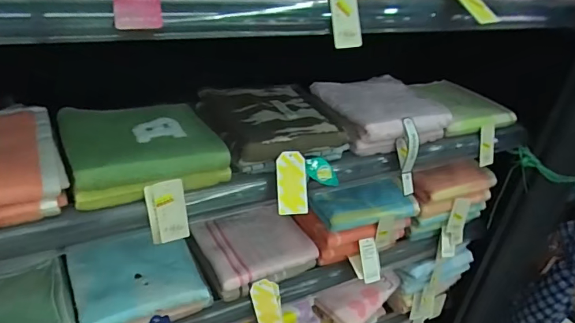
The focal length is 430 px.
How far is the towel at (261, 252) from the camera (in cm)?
78.0
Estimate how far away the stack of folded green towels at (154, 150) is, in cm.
55.9
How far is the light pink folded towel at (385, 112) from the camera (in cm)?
74.6
